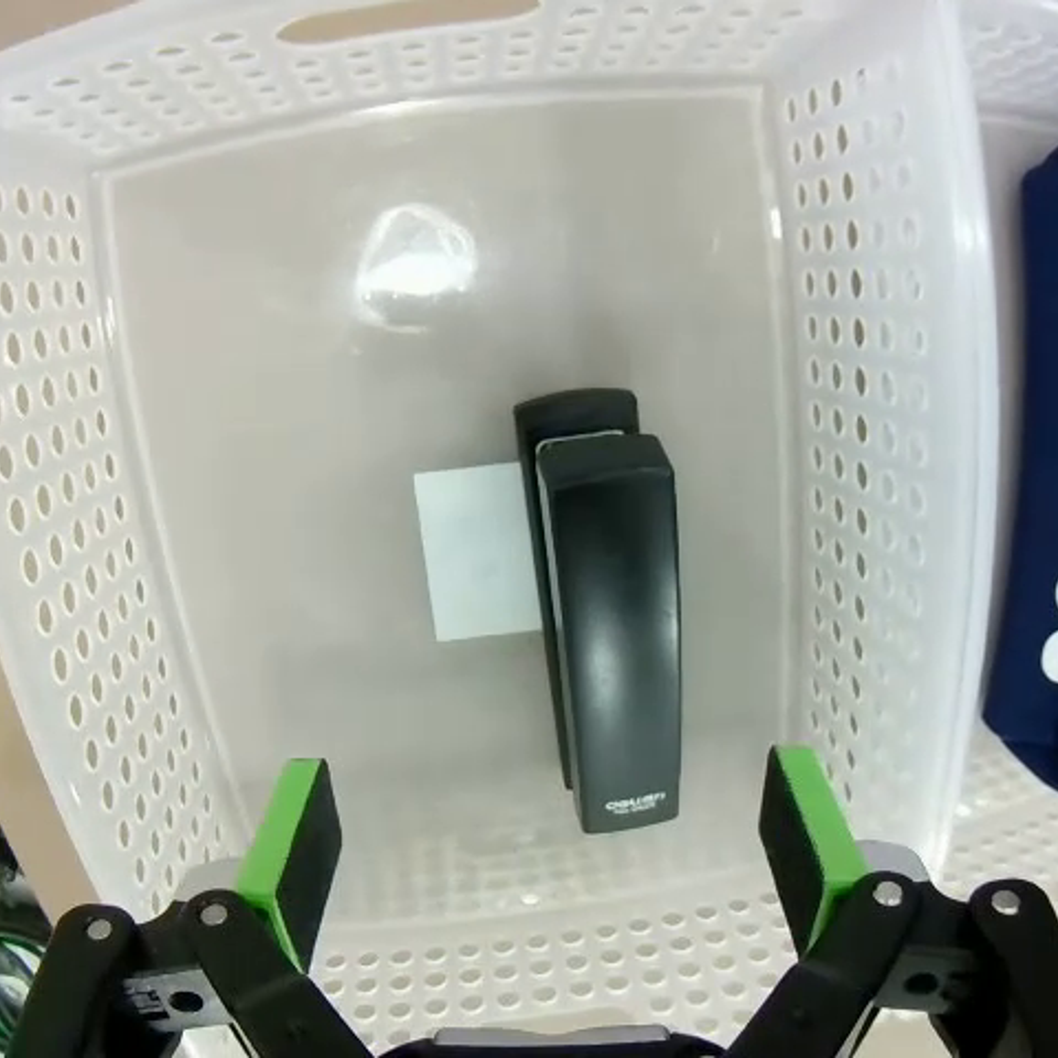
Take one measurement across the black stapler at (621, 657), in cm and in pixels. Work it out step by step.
Actual size: about 11.8 cm
Opposite edges: (586, 390), (644, 825)
Apparent size = sqrt((644 - 586)^2 + (825 - 390)^2) = 439 px
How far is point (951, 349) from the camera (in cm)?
14.9
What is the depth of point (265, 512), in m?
0.214
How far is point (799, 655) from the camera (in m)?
0.242
